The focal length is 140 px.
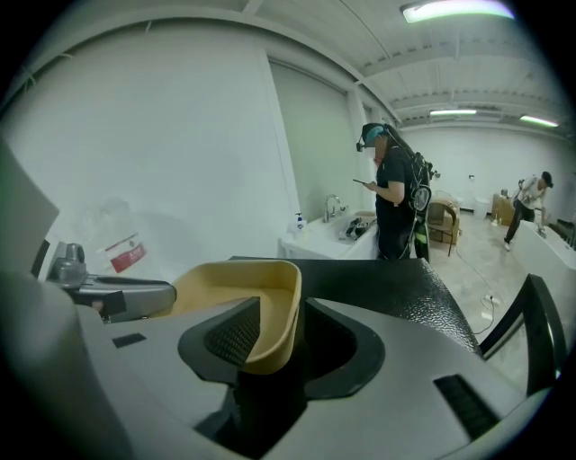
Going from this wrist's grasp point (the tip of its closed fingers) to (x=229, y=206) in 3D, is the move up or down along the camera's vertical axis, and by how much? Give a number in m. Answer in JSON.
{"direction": "up", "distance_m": 0.198}

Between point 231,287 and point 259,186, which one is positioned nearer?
point 231,287

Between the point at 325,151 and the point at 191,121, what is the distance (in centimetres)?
128.7

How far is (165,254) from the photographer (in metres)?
0.583

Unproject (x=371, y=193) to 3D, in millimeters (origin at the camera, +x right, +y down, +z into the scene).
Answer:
(1349, -589, 1904)

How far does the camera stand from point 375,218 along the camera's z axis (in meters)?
1.119

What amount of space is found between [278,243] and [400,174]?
3.056 feet

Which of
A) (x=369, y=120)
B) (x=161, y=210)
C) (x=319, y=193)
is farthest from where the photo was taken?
(x=369, y=120)

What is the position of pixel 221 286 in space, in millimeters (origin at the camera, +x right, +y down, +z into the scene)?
(-83, 72, 159)

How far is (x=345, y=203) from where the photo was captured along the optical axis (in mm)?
1691

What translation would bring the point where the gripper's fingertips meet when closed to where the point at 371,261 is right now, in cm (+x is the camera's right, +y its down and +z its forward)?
(14.5, -0.2, 8.9)

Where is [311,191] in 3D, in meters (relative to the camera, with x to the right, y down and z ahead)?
(0.256, -0.386, 1.300)

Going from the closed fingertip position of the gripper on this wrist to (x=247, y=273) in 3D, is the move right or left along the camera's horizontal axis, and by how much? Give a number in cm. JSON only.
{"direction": "left", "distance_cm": 3.7}

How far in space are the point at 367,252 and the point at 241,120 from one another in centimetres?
121.7

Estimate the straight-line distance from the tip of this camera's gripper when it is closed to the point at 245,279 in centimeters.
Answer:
6.1

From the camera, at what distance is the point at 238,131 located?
0.697m

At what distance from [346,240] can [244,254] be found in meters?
0.828

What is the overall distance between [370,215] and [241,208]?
1.209 meters

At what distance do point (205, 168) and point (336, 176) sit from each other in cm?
139.2

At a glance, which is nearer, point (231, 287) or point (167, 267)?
point (231, 287)

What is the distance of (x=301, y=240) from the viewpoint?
966mm

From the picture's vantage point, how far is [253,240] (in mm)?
882

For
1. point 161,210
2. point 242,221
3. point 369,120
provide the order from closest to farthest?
point 161,210, point 242,221, point 369,120

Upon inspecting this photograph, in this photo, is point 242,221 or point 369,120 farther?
point 369,120

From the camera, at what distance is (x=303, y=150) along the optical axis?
3.834ft

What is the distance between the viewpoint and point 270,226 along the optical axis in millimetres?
940

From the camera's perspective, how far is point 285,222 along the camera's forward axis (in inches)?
39.78
